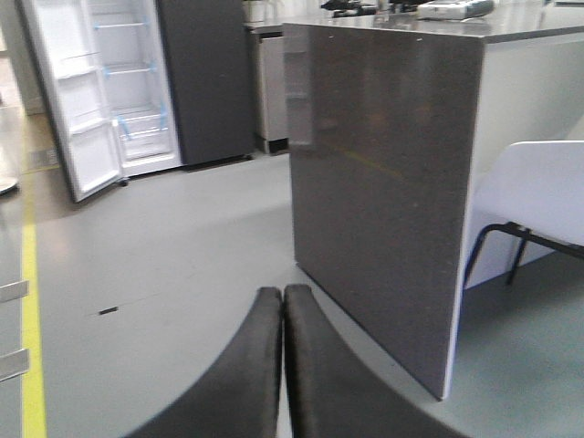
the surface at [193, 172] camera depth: 2.84 m
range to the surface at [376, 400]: 0.07 m
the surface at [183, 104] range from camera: 2.68 m
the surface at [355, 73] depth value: 1.18 m
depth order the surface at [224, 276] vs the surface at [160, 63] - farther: the surface at [160, 63]
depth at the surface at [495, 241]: 1.58 m
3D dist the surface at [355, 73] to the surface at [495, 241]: 0.83 m
